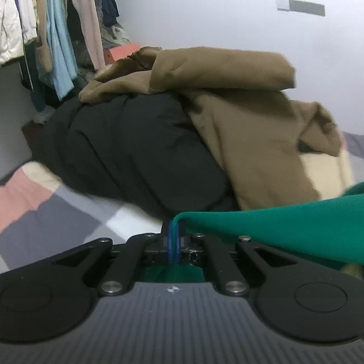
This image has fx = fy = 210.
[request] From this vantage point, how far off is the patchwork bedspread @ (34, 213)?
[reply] 351 mm.
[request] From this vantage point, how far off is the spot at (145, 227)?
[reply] 312 mm.
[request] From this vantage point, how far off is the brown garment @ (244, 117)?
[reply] 320 mm.
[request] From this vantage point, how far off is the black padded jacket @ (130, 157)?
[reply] 299 mm.
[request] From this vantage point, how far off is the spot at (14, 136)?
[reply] 1385 mm.
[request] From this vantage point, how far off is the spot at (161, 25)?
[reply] 1398 mm.
